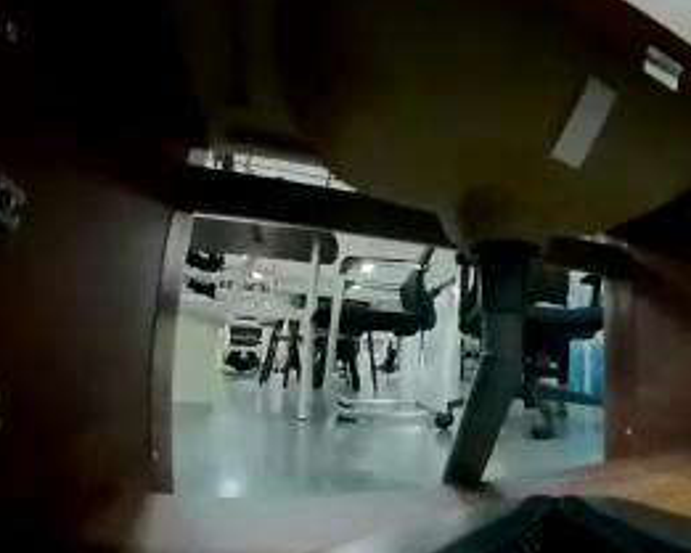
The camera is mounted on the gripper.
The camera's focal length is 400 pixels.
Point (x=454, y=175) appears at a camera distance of 285 millimetres.
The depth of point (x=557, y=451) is 861 millimetres.
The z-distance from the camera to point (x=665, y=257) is 392 millimetres.
